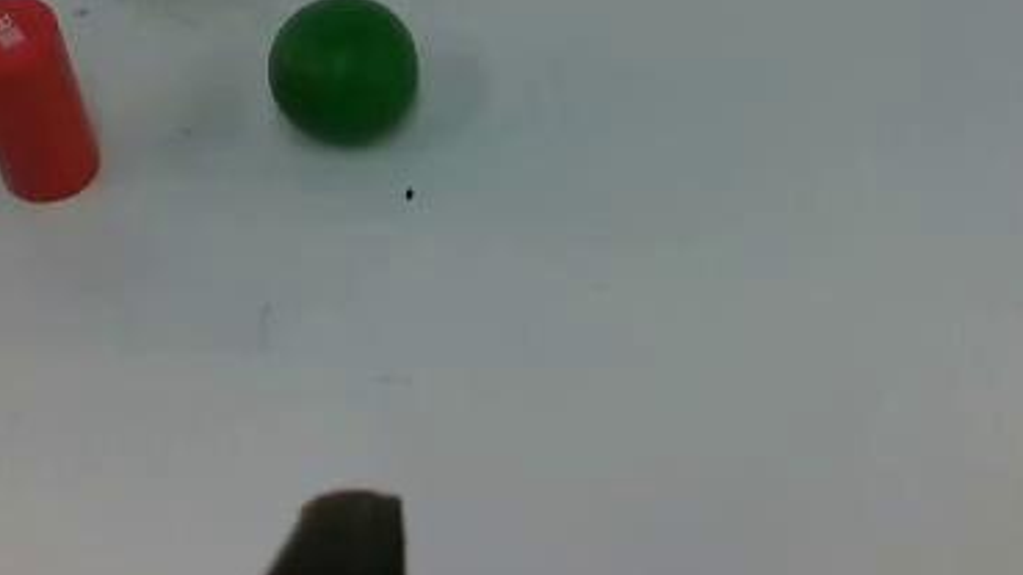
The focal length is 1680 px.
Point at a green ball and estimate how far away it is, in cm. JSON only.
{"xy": [346, 53], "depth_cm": 48.7}
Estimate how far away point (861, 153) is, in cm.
50.2
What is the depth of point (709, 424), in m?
0.444
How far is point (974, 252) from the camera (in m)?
0.478
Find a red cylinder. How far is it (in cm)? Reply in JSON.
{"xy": [9, 45], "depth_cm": 45.6}
